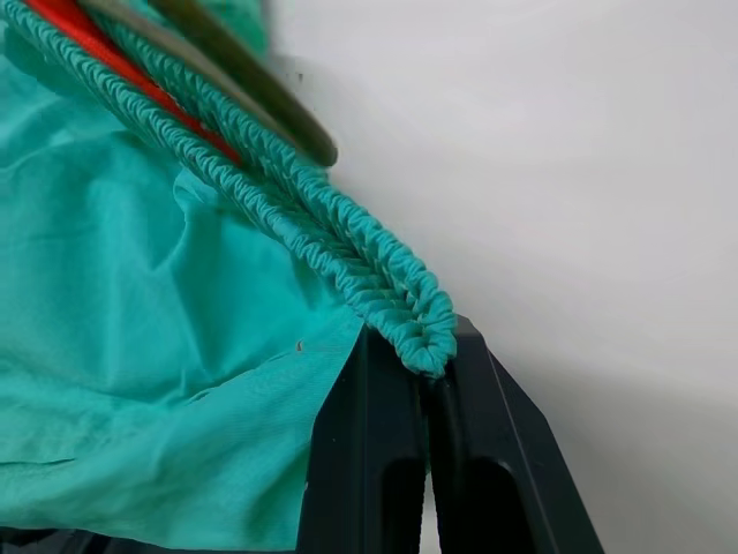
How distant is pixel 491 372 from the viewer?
68 millimetres

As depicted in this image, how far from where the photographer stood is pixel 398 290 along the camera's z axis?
0.077 metres

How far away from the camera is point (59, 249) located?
13.4 centimetres

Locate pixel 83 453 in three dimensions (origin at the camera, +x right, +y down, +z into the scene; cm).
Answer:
(-6.9, 4.3, 11.1)

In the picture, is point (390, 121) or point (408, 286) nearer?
point (408, 286)

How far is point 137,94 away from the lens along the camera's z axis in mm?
94

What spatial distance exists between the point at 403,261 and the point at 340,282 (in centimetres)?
1.1

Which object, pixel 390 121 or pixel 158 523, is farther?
pixel 390 121

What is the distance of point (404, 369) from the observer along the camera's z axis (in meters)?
0.068

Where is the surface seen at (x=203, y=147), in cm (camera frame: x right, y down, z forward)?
(-3.2, -2.7, 9.2)

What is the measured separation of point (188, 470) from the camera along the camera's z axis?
0.315 ft

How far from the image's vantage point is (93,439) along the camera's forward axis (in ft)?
0.363

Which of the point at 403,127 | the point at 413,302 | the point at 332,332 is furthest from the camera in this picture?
the point at 403,127

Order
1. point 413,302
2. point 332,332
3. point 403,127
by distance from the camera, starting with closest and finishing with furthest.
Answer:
point 413,302 < point 332,332 < point 403,127

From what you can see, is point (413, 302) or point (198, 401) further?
point (198, 401)

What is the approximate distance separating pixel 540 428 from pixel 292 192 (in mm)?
59

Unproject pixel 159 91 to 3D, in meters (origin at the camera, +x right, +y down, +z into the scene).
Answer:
(-0.043, -0.040, 0.096)

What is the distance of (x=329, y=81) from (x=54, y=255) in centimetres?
12.3

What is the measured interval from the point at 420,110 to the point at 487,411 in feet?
0.462

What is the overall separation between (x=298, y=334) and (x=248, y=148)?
0.151 feet

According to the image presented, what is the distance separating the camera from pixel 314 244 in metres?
0.082

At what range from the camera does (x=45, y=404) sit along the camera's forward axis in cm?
11.9
